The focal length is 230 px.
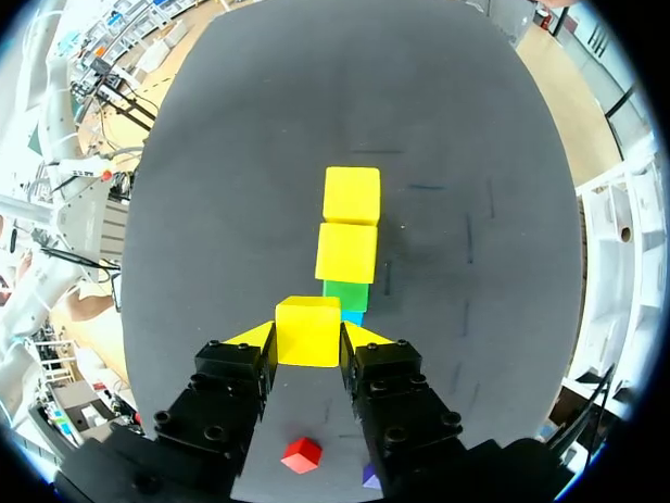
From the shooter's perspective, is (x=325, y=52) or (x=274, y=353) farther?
(x=325, y=52)

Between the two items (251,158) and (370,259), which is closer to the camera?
(370,259)

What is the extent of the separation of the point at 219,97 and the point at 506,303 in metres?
0.442

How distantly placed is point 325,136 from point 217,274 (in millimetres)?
185

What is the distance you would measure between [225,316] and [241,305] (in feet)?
0.083

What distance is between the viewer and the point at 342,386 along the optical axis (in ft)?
0.644

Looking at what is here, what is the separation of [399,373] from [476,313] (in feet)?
0.542

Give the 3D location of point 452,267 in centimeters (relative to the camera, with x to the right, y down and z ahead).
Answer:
(11.0, 1.6, 19.5)

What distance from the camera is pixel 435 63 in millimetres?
211

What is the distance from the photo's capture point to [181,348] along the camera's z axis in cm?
22.0

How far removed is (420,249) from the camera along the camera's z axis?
7.86 inches

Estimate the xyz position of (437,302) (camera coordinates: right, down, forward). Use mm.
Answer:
(94, 47, 194)

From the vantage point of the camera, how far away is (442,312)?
19.2 centimetres

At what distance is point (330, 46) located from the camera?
0.757ft

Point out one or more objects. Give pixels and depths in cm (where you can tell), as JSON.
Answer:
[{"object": "placed yellow cubes", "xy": [346, 252], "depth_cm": 11.9}, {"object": "red cube", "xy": [300, 453]}, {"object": "green cube", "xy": [346, 296], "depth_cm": 14.4}]

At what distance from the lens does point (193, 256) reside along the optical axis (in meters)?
0.226

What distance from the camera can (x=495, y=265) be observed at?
0.618ft

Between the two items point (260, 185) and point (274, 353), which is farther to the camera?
point (260, 185)
